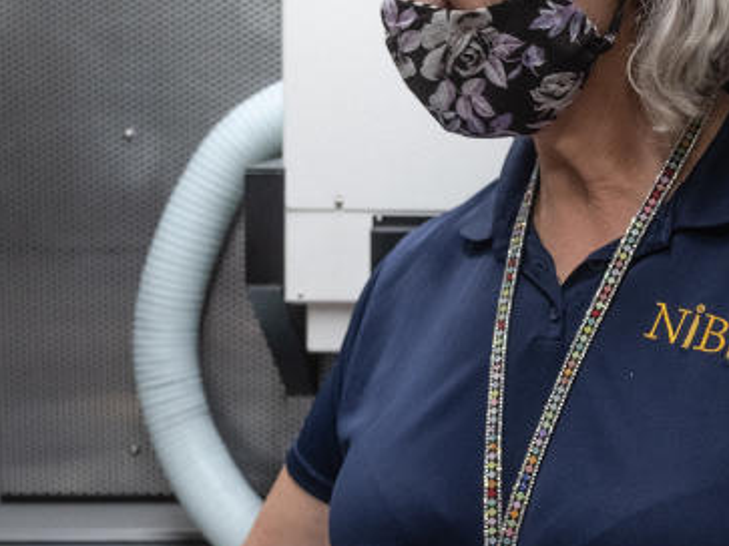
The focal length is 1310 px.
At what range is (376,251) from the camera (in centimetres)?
178

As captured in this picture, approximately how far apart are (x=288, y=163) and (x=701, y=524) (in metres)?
1.10

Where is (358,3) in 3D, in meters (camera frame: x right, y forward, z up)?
(-0.01, 1.75, 0.36)

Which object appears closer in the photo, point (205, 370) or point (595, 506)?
point (595, 506)

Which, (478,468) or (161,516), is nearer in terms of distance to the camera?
(478,468)

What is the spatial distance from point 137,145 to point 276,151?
28cm

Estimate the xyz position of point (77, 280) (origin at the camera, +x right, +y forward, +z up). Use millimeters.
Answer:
(-468, 2170, -13)

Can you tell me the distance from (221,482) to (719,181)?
4.21 ft

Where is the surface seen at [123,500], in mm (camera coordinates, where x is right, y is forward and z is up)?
(-403, 2206, -383)

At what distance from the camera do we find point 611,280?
0.87m

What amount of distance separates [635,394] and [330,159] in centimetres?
100

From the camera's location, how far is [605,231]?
2.99ft

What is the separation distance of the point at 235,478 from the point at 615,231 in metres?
1.22

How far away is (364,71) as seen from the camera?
1.76 m

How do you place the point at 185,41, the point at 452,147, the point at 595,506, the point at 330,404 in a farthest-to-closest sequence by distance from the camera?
the point at 185,41 → the point at 452,147 → the point at 330,404 → the point at 595,506

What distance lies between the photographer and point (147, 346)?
6.66ft

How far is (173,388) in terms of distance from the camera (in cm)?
203

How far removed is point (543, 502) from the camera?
2.71 feet

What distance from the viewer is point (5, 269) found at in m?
2.17

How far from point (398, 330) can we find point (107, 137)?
4.11 ft

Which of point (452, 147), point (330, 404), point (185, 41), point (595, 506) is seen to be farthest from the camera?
point (185, 41)

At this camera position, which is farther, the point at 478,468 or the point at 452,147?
the point at 452,147

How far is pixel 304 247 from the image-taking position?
1.80 metres
